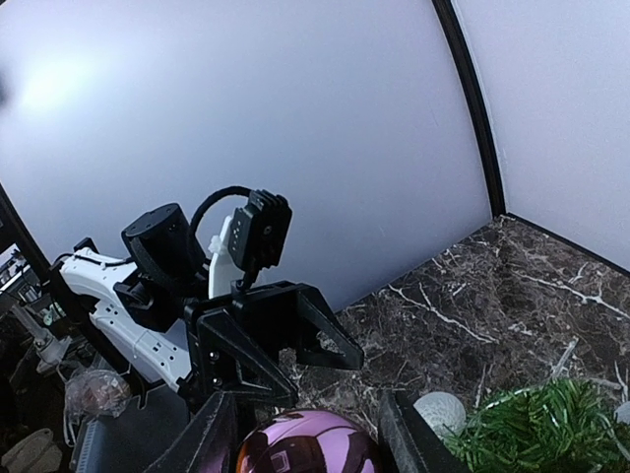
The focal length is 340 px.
I want to know how far the spot at pixel (150, 427) is from the spot at pixel (45, 99). Answer in m. Reply in plain English.
I'd say 0.701 m.
Need depth of the spot at pixel (193, 54) from the camera. Answer in m. Reply in plain English.
Roughly 0.517 m.
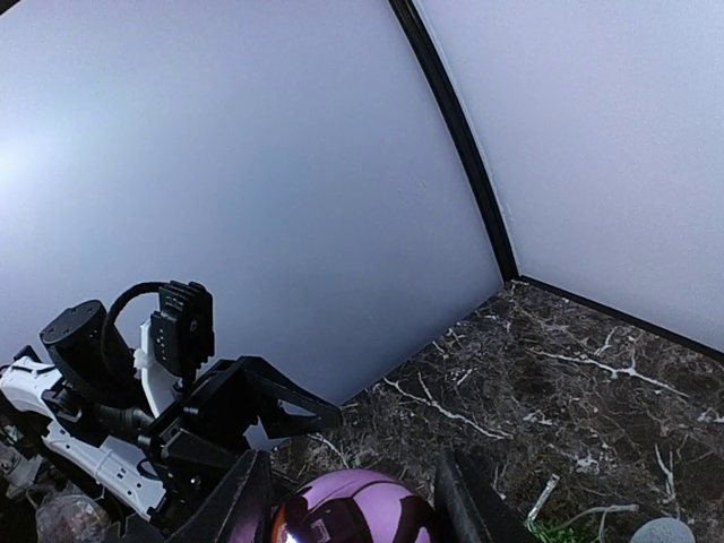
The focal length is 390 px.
I want to know how far the spot at pixel (29, 354) is from the spot at pixel (319, 260). Answer in m. Reply in plain English.
I'd say 0.491 m.
Need depth of the spot at pixel (410, 165) from the camera. Answer in m. Reply in plain English.
Roughly 0.696 m.
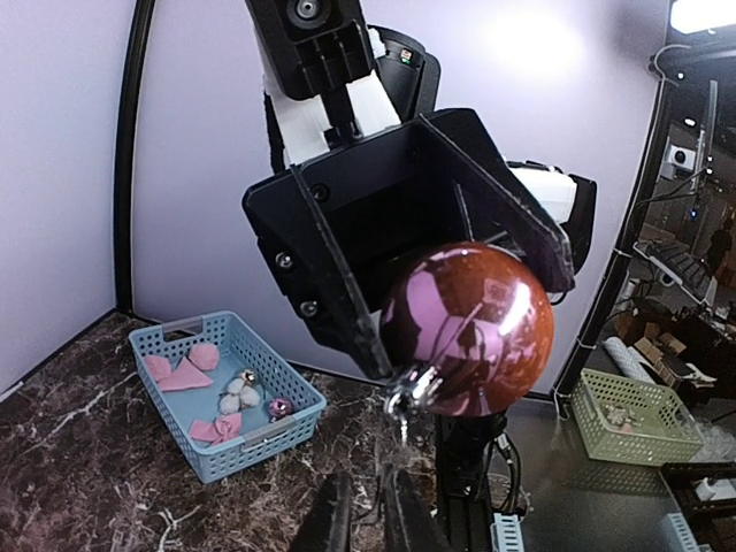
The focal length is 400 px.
I want to know how far the spot at pixel (442, 331) is from the spot at pixel (372, 17). Answer in m. Reply in plain English.
I'd say 0.666 m.
Need depth of the spot at pixel (150, 465) from the camera. Answer in m. Reply in plain English.
Roughly 0.450 m.
